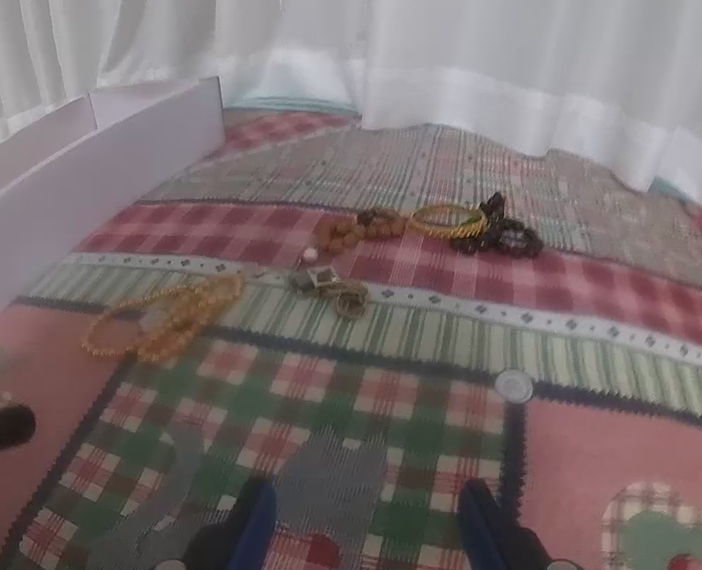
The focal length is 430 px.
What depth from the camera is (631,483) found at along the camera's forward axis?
7.08 inches

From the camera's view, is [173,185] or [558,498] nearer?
[558,498]

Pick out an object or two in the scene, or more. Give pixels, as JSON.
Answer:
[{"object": "dark bead bracelet", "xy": [503, 237]}]

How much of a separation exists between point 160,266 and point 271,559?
25.3 cm

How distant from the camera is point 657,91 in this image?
1.266 feet

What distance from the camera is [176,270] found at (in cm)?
32.8

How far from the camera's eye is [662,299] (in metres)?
0.300

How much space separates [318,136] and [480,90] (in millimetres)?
217

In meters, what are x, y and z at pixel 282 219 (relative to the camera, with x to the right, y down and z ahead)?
(-0.060, -0.059, 0.379)

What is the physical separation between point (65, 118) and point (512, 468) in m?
0.755

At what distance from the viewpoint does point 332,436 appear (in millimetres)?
214

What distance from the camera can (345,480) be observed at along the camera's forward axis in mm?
195

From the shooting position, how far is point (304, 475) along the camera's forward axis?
19.7 centimetres

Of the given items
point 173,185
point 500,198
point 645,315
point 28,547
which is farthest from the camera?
point 173,185

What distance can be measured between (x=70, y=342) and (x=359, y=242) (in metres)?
0.239

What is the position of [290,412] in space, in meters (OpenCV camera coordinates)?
(-0.033, 0.068, 0.226)

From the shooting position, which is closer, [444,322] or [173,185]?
[444,322]

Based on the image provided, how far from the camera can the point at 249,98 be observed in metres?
0.680
